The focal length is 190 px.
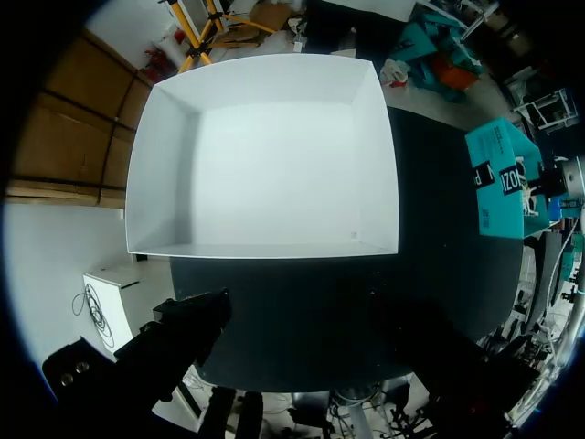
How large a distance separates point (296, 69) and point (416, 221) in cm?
37.0

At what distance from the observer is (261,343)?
1.136 feet

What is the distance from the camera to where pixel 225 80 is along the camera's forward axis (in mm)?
249

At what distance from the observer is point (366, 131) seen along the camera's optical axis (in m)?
0.282

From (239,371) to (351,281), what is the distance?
0.345 m

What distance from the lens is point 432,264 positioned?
0.354 m

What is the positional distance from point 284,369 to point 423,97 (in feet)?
6.273

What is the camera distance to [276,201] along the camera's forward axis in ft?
1.118

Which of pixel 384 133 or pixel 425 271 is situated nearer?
pixel 384 133

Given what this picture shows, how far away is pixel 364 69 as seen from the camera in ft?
0.750

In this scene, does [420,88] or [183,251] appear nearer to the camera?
[183,251]

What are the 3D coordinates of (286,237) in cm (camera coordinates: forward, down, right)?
(34.2, 1.9, -2.6)

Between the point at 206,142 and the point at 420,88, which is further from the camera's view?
the point at 420,88

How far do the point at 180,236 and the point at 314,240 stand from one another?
0.885 ft

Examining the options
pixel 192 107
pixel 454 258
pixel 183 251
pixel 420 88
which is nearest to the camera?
pixel 183 251

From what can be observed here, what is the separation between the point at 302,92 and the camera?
0.310 meters

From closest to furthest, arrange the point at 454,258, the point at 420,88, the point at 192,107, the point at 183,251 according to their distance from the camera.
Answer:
the point at 183,251
the point at 192,107
the point at 454,258
the point at 420,88

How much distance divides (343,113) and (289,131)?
4.71 inches

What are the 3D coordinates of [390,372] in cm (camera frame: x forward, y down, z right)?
(35.6, 38.4, 23.4)

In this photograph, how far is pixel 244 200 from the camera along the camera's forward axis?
0.339 metres

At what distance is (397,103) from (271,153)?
133.4 centimetres

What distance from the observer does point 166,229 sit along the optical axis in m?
0.306

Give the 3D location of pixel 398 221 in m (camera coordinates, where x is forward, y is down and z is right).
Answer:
(0.206, -0.006, 0.113)
